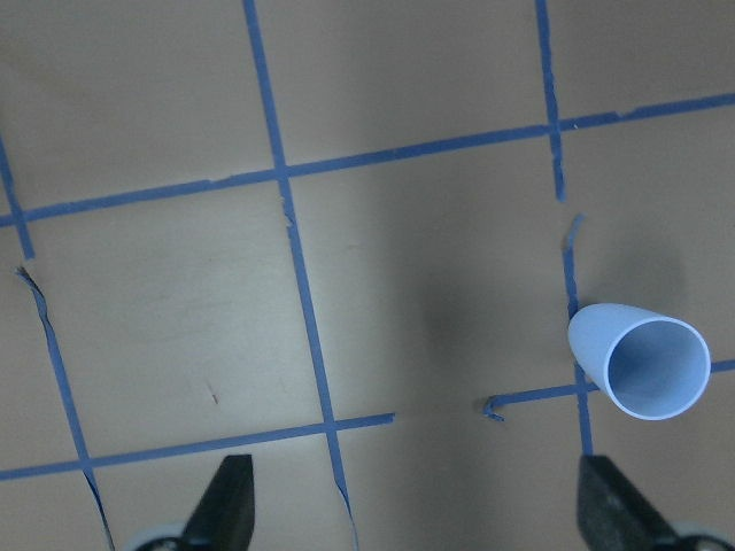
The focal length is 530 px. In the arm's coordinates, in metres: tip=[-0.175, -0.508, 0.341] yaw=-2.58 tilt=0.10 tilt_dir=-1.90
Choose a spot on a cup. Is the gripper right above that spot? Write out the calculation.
Cup: at (647, 358)
Spot straight below the gripper: (359, 320)
Error right in the picture ~ 0.253 m
Error up in the picture ~ -0.037 m
Picture right, in the arm's axes = (cos(yaw), sin(yaw)) = (cos(-2.58), sin(-2.58)) = (-0.846, -0.533)
Picture up, in the arm's axes = (-sin(yaw), cos(yaw)) = (0.533, -0.846)
Move = error right * picture right + error up * picture up = 0.253 * (-0.846, -0.533) + (-0.037) * (0.533, -0.846) = (-0.234, -0.104) m
Goal = tip + move = (-0.175, -0.508) + (-0.234, -0.104) = (-0.409, -0.612) m
Length of the move = sqrt((-0.234)**2 + (-0.104)**2) = 0.256 m
Lined up (within 0.02 m)? 0.256 >= 0.02, so no
